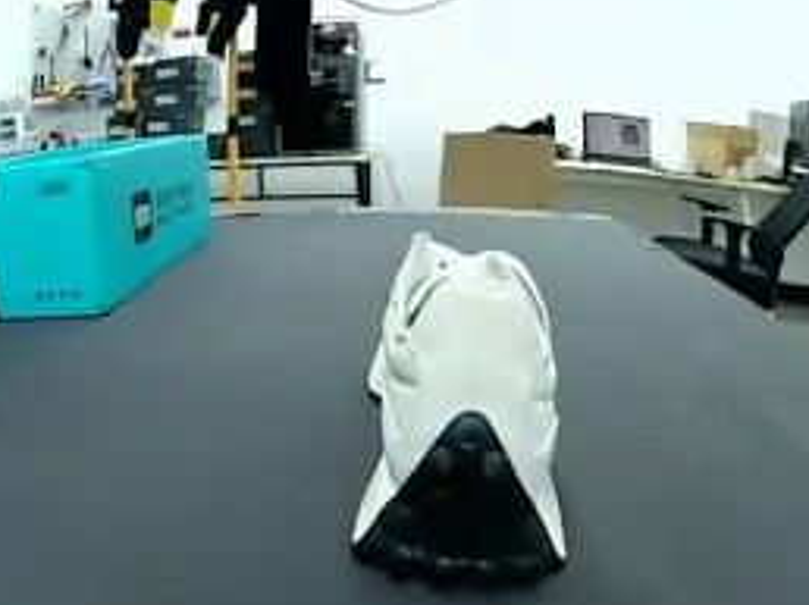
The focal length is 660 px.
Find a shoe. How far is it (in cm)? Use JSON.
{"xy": [459, 412], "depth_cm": 24.1}
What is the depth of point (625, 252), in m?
0.900
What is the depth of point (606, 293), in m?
0.698
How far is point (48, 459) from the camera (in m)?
0.343
